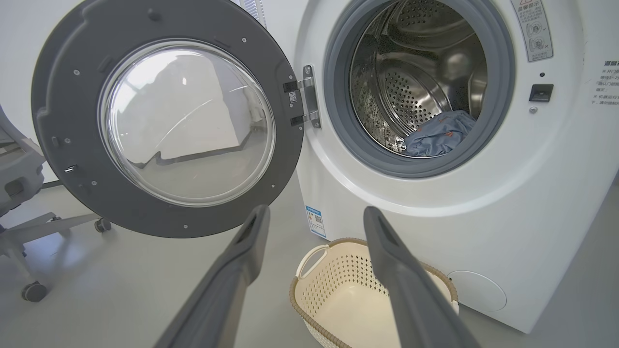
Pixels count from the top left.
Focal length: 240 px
The distance between the camera and the surface at (549, 18) comes out to 25 cm.
The front-to-back separation from the surface at (512, 211) back to the surface at (229, 59) is 6 cm.
The camera sees the surface at (170, 57) at a depth of 37 cm.
In this image, the depth of the surface at (514, 310) is roughly 41 cm.
Of the pair the surface at (157, 200) and the surface at (63, 153), the one farther out is the surface at (157, 200).
Measured in 3D, the distance from the surface at (170, 57) to the surface at (549, 18) is 49 cm.
The vector from the surface at (229, 59) to the surface at (63, 153) has a length of 29 cm.
